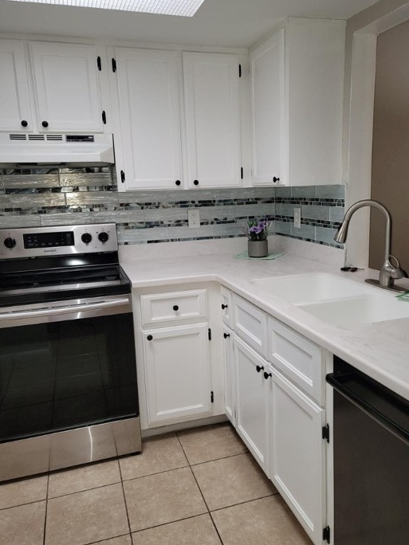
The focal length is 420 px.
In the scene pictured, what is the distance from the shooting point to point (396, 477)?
1.04 meters

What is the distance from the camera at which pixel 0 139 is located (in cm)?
209

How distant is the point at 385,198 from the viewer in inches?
86.0

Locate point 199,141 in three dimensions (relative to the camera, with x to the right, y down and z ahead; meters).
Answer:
(-0.03, -0.77, 2.43)

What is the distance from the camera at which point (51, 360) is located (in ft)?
6.47

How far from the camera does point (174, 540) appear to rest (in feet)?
5.45

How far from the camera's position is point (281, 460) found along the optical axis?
5.53 ft

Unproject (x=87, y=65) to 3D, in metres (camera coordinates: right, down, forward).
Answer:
(-0.62, -1.10, 2.19)

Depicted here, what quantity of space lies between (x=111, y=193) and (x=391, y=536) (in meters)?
2.15

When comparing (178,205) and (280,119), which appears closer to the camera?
(280,119)

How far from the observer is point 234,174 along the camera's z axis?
2.53m

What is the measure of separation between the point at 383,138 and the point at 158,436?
2.02 metres

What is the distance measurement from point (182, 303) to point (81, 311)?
1.69 feet

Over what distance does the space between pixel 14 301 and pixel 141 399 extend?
82 cm

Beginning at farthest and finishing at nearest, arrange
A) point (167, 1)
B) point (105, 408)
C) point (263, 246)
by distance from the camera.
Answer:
1. point (263, 246)
2. point (105, 408)
3. point (167, 1)

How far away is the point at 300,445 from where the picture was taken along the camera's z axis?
4.94ft

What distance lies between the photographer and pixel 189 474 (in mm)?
2036

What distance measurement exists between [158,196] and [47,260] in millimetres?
776

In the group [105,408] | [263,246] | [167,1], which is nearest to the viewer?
[167,1]

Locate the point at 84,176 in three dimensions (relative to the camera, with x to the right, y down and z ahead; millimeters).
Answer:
(-719, -579, 2499)

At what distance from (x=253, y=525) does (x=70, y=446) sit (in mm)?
956

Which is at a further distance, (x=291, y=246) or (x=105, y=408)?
(x=291, y=246)
